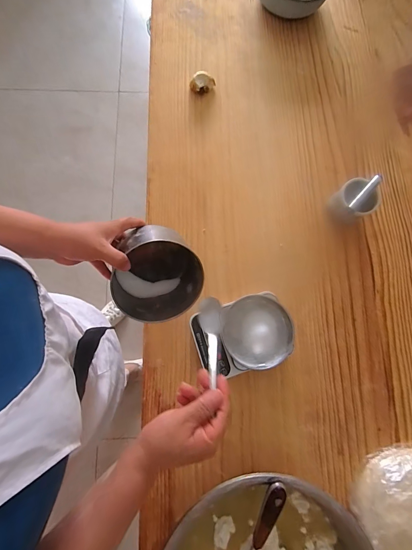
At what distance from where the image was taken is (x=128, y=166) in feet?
4.511

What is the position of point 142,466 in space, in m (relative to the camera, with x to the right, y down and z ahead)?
(-0.067, 0.198, 0.327)

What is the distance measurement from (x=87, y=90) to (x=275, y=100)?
4.171ft

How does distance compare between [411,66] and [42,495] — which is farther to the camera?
[411,66]

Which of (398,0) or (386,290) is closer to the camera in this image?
(386,290)

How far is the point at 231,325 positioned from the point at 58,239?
33.3cm

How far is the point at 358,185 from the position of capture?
56.0cm

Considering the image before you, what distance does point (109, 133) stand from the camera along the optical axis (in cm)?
136.5

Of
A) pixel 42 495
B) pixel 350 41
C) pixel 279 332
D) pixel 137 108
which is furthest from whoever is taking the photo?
pixel 137 108

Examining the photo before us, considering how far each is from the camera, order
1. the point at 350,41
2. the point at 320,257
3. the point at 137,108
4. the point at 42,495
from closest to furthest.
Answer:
the point at 42,495 < the point at 320,257 < the point at 350,41 < the point at 137,108

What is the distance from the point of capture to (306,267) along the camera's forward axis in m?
0.616

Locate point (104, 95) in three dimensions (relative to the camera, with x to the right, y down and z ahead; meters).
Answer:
(-0.537, -0.958, 1.481)

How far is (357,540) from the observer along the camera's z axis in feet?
1.564

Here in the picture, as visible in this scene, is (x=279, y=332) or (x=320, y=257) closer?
(x=279, y=332)

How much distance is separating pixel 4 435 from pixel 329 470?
568 mm

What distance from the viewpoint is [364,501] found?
1.779ft

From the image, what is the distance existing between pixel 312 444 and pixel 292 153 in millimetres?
584

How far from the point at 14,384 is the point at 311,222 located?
59.0 centimetres

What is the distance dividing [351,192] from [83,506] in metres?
0.620

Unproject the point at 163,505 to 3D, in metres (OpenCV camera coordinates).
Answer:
(-0.074, 0.392, 0.543)

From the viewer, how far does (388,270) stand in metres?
0.634

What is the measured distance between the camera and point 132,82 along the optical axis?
1.405 m

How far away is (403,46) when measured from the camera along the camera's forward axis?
0.700 meters
